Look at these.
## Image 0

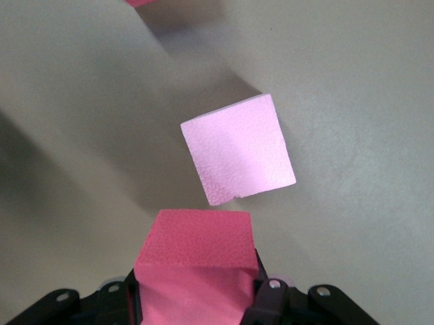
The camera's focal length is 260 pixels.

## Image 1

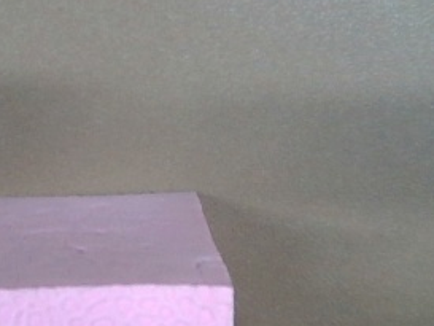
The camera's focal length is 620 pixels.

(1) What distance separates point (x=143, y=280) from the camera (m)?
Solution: around 0.111 m
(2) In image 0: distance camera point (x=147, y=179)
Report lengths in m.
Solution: around 0.247 m
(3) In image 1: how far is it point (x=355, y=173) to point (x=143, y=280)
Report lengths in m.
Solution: around 0.086 m
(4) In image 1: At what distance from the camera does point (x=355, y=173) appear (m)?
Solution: around 0.177 m
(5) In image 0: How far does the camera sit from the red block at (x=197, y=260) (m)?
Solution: around 0.124 m
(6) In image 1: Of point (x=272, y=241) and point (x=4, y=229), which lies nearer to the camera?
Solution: point (x=4, y=229)
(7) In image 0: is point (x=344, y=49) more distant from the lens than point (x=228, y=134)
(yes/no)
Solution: yes
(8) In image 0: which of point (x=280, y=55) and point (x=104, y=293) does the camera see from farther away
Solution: point (x=280, y=55)
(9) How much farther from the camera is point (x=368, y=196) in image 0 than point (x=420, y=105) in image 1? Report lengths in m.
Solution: 0.050 m
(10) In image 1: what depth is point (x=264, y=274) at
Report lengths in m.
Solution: around 0.180 m
